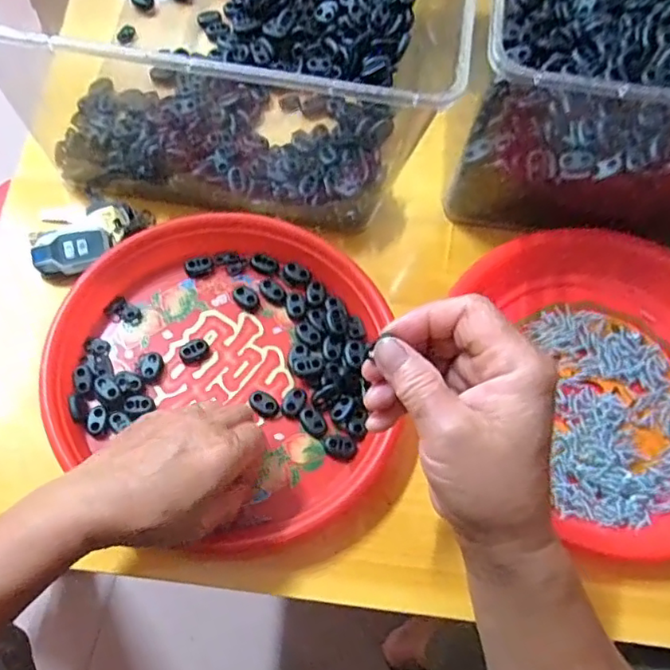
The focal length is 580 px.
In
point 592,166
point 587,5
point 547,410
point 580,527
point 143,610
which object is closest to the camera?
point 547,410

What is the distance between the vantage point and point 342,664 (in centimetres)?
74.5

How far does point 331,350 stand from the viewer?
418 mm

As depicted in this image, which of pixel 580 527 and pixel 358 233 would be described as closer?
pixel 580 527

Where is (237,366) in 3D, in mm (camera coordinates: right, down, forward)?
(-73, 25, 409)

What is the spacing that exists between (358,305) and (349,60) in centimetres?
23.1

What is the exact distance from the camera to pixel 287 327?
427mm

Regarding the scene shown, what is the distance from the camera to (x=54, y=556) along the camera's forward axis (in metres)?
0.25

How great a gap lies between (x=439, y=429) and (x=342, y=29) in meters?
0.41

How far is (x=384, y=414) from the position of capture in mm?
303

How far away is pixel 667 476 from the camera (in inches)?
16.51

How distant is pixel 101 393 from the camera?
14.37 inches

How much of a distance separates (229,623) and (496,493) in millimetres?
621

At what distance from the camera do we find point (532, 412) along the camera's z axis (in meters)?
0.26

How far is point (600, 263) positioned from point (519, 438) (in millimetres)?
263

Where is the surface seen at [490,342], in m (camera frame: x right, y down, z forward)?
(0.065, 0.007, 0.274)

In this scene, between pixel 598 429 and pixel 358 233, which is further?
pixel 358 233

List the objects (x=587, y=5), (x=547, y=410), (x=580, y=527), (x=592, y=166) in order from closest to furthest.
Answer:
(x=547, y=410)
(x=580, y=527)
(x=592, y=166)
(x=587, y=5)

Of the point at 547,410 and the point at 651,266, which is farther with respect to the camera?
the point at 651,266

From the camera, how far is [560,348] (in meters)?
0.45

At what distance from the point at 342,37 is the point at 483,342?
37.1 cm

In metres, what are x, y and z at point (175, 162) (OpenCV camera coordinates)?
(-0.123, -0.124, 0.440)

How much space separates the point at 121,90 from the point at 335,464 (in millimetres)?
367
